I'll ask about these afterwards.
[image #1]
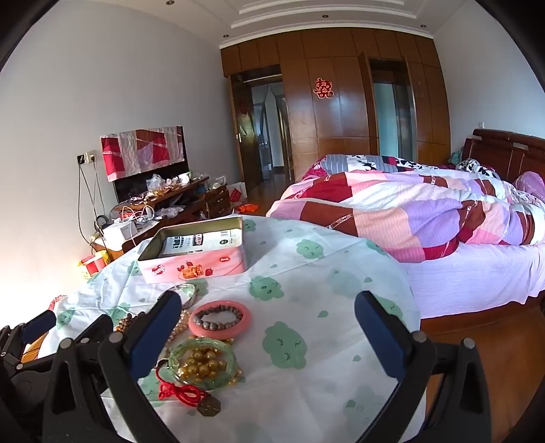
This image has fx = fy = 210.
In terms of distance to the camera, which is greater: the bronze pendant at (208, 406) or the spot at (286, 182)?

The spot at (286, 182)

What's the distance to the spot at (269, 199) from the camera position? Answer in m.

2.99m

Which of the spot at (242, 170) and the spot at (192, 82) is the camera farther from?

The spot at (242, 170)

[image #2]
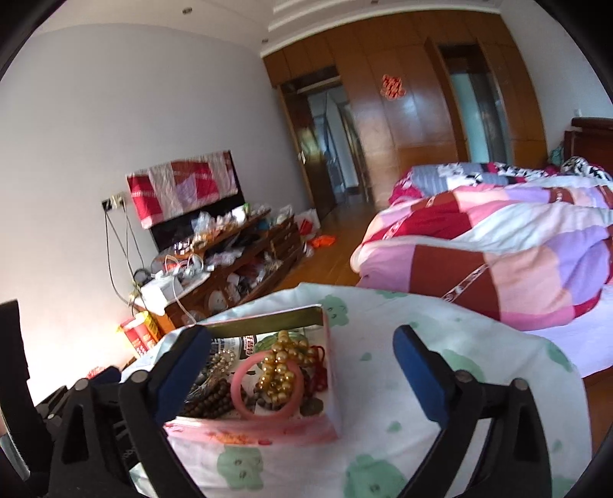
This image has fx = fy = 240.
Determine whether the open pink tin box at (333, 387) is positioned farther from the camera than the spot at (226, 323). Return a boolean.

False

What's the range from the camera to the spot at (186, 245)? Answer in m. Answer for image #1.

0.45m

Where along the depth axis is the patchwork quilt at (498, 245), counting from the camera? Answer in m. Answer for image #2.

0.39m

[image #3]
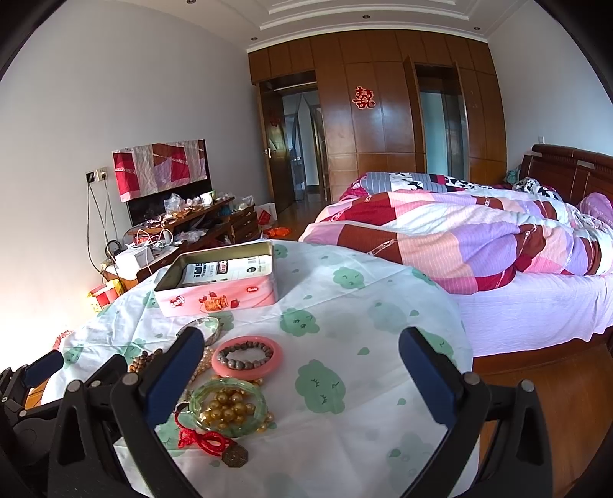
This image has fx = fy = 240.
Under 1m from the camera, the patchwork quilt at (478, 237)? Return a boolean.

True

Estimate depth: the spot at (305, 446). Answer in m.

0.14m

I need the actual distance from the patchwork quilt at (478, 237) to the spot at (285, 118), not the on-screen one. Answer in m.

4.20m

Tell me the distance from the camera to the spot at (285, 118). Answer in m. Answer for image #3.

3.75m

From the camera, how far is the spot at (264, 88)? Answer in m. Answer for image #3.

2.78m

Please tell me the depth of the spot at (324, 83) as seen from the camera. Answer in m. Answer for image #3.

2.46m

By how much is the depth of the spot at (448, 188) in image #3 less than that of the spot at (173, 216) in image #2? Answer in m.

0.21m

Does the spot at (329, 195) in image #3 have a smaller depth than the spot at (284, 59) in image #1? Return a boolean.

False

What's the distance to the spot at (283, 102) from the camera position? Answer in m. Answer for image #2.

2.63m

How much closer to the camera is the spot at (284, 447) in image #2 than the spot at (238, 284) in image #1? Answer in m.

0.16m

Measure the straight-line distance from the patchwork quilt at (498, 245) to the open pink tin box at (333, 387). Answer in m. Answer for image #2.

0.51m

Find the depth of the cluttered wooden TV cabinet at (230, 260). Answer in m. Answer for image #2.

1.41m

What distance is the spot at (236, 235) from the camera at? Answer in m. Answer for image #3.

1.98m

